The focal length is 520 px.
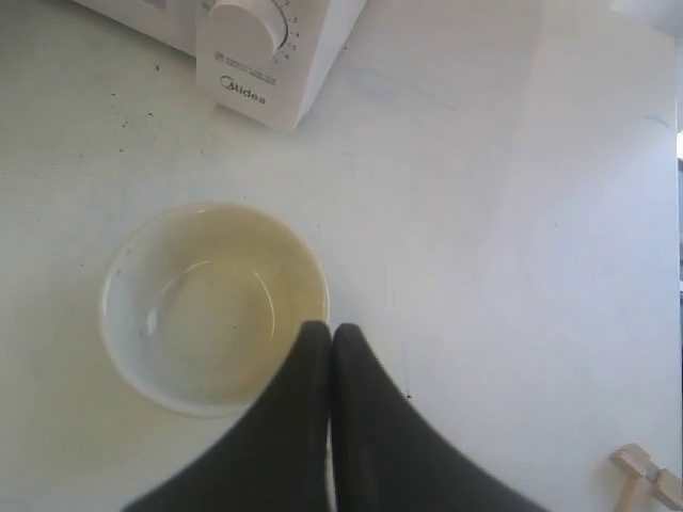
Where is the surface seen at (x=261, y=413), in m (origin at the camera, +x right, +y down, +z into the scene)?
(-0.012, 0.028, 0.082)

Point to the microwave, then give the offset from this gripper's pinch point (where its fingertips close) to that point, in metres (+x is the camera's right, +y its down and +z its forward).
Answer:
[273,63], offset (-0.043, -0.144, 0.231)

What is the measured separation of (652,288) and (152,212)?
1.382 feet

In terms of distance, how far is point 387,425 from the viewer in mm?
79

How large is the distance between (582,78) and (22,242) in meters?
0.56

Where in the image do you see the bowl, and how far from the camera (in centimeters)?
[213,303], 36.8 centimeters

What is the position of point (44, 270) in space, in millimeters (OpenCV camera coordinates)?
(-199, 26, 358)

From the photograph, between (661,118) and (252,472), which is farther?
(661,118)

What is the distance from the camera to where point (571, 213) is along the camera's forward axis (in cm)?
48.4

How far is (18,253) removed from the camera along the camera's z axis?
1.183ft

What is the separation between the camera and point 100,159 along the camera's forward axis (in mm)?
409

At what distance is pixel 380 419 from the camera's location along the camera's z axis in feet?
0.27

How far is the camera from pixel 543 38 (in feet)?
1.99

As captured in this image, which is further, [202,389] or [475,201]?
[475,201]

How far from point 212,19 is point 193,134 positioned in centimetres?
13.1

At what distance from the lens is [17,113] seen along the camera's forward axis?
0.41 metres

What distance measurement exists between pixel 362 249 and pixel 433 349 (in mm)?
94

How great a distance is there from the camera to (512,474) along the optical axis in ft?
1.17

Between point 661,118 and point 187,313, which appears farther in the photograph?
point 661,118
